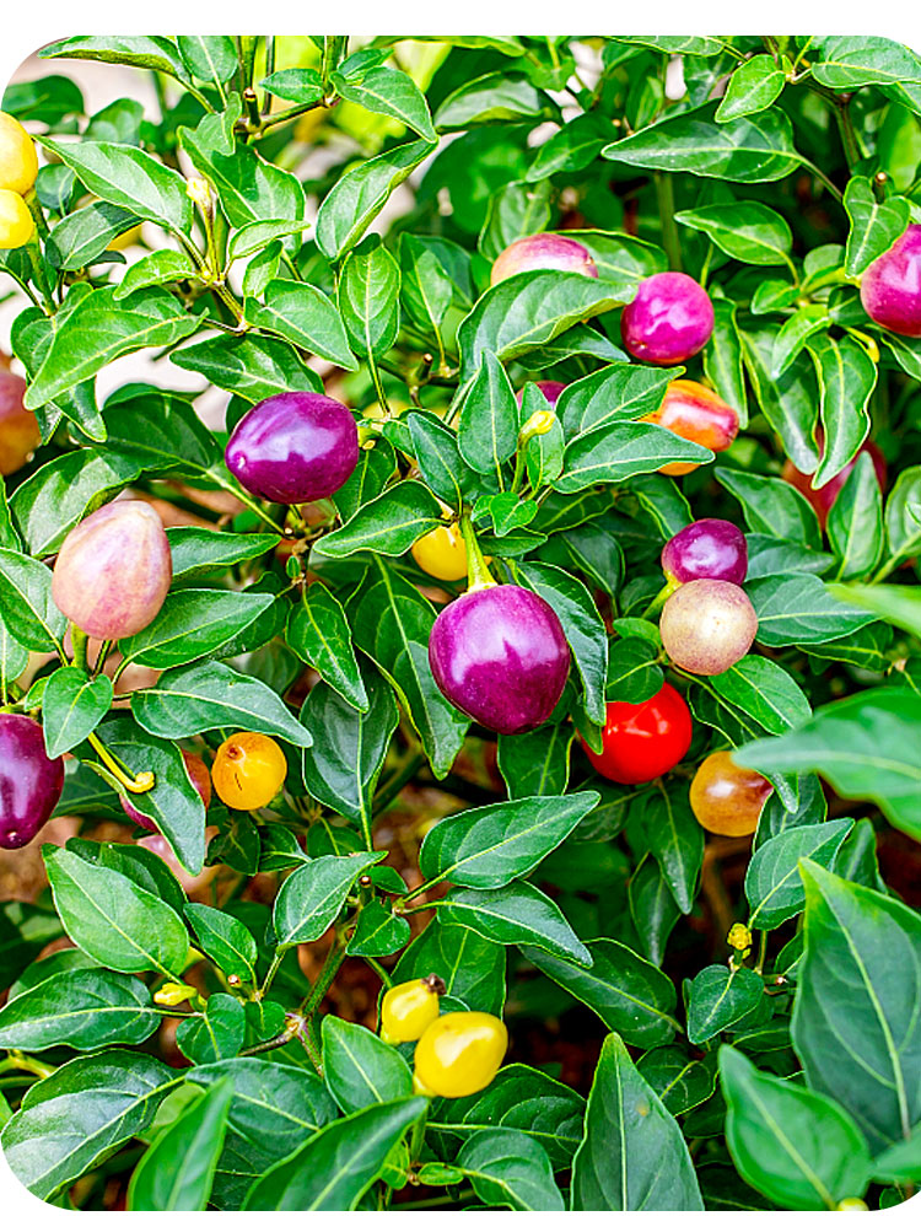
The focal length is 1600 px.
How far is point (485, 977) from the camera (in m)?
0.245
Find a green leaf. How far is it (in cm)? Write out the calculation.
Position in the image: (408, 658)
Endpoints: (371, 570), (450, 767)
Size in the image = √((450 − 371)² + (767 − 570)²) = 212 px
True size ≈ 3.4 cm
Distance = focal length × true size ÷ size in the image = 1600 × 3.4 ÷ 212 = 25.7 cm
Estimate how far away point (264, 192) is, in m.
0.249
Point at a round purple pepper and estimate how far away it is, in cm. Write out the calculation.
Position in the image: (500, 657)
Endpoints: (467, 591), (537, 726)
Size in the image = √((537 − 467)² + (726 − 591)²) = 152 px
True size ≈ 2.1 cm
Distance = focal length × true size ÷ size in the image = 1600 × 2.1 ÷ 152 = 22.1 cm
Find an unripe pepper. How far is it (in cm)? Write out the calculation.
Position in the image: (114, 570)
Endpoints: (89, 635), (139, 501)
Size in the image = √((139 − 89)² + (635 − 501)²) = 143 px
True size ≈ 2.0 cm
Distance = focal length × true size ÷ size in the image = 1600 × 2.0 ÷ 143 = 22.4 cm
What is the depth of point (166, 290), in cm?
24.3
